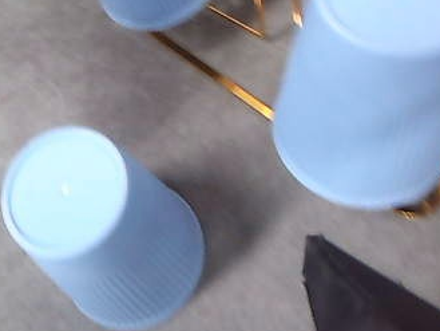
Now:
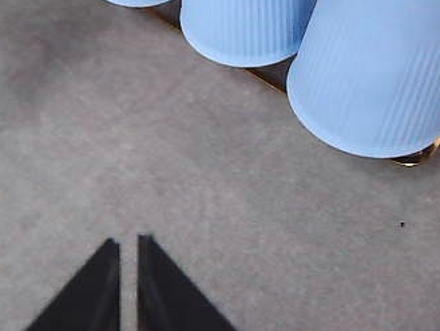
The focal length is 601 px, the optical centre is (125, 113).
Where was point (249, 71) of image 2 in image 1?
[246, 101]
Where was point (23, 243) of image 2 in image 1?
[8, 283]
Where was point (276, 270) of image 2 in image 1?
[263, 327]
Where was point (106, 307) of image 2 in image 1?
on the gripper
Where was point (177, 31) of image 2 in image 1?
[173, 53]
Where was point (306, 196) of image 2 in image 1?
[300, 246]
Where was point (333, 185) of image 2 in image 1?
[329, 235]
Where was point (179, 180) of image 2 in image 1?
hidden
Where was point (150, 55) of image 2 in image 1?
[143, 79]
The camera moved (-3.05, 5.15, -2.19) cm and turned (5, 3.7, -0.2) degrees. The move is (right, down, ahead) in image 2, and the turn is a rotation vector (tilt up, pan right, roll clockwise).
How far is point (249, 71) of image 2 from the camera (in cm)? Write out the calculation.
Same point in image 1: (246, 101)
Lens distortion: small
Without the rotation = (246, 101) rotated by (-5, -3.7, 0.2) degrees = (206, 154)
Parallax in y = 154 - 71 = 83 px
Pixels from centre = 154 - 113 = 41 px
Depth = (focal length * move down - pixels from centre * move ahead) / parallax = (601 * 5.15 - 41 * (-2.19)) / 83 = (3095.15 - (-89.79)) / 83 = 3184.94 / 83 = 38.4 cm
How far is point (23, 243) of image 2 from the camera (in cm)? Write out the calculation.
Same point in image 1: (8, 283)
Lens distortion: small
Without the rotation = (8, 283) rotated by (-5, -3.7, 0.2) degrees = (-38, 344)
Parallax in y = 344 - 243 = 101 px
Pixels from centre = 344 - 113 = 231 px
Depth = (focal length * move down - pixels from centre * move ahead) / parallax = (601 * 5.15 - 231 * (-2.19)) / 101 = (3095.15 - (-505.89)) / 101 = 3601.04 / 101 = 35.7 cm
